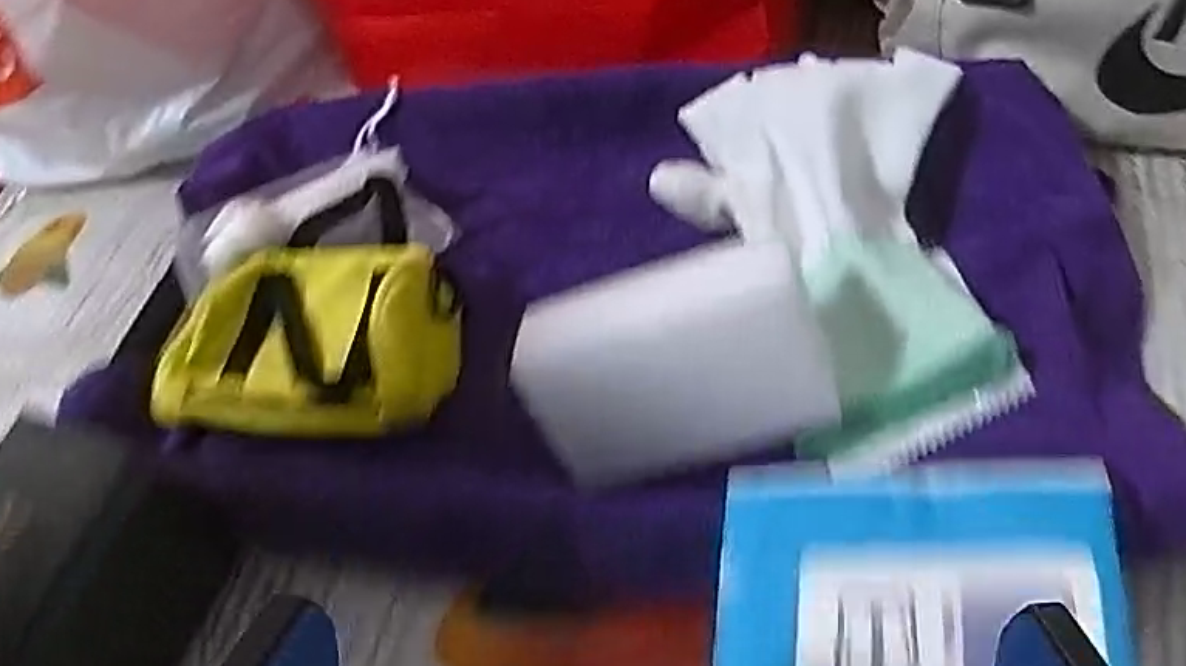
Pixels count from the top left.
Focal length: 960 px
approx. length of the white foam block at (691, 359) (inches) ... 3.2
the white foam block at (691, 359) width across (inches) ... 2.2
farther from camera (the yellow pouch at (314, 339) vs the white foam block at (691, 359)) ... yellow pouch
